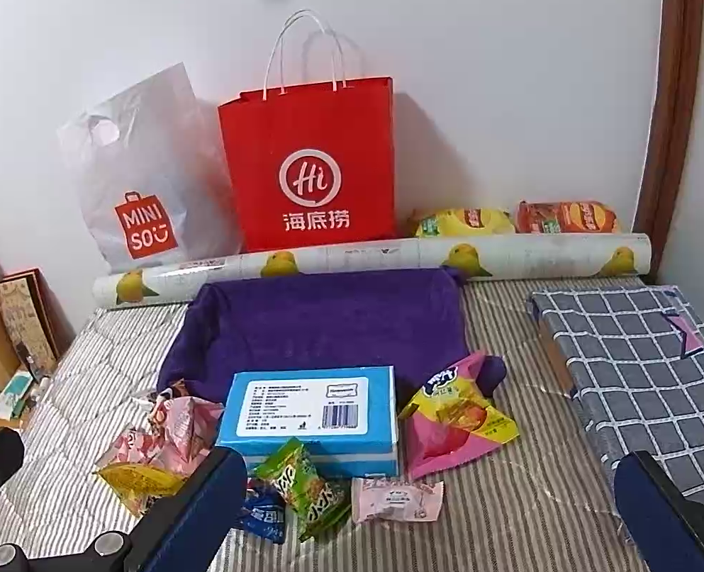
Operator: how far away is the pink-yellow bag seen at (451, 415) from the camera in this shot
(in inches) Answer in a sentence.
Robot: The camera is 14.2 in from the pink-yellow bag seen at (451, 415).
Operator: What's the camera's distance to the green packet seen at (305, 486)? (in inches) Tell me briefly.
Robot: About 12.3 in.
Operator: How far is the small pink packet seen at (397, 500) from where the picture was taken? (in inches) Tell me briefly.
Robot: About 12.5 in.
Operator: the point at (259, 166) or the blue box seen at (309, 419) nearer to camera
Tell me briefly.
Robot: The blue box seen at (309, 419), I think.
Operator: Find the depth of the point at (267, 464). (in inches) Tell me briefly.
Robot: 13.6 in from the camera.
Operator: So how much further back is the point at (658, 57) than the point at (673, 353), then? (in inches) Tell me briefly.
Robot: Close to 5.3 in.
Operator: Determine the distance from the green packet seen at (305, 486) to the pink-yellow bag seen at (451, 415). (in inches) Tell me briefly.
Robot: Estimated: 5.5 in.
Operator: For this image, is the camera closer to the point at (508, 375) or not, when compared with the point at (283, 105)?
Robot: yes
